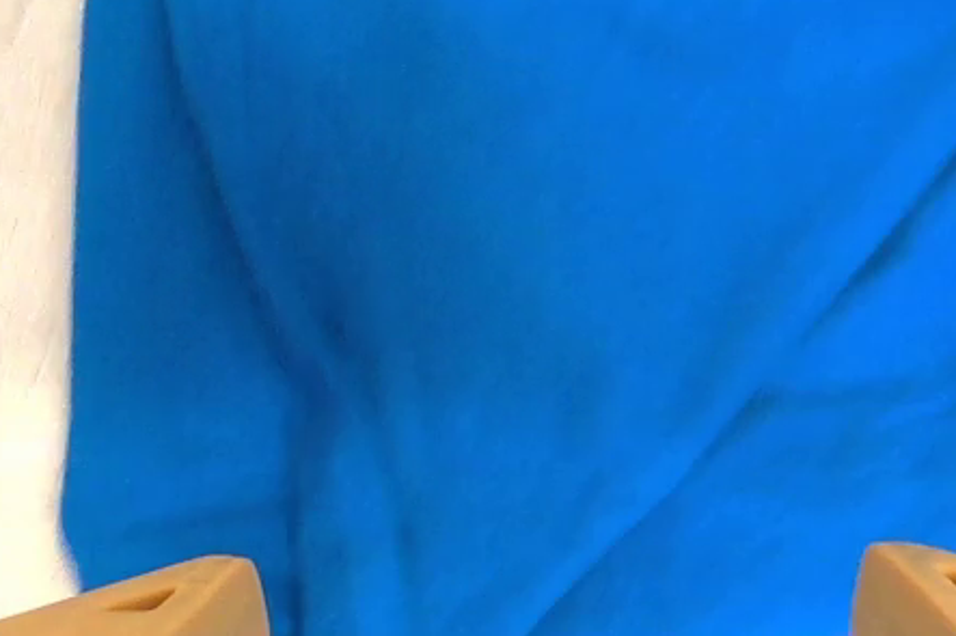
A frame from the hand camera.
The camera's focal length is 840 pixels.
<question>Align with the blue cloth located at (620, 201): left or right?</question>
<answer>Right</answer>
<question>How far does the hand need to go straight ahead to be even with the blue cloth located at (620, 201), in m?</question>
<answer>0.131 metres</answer>
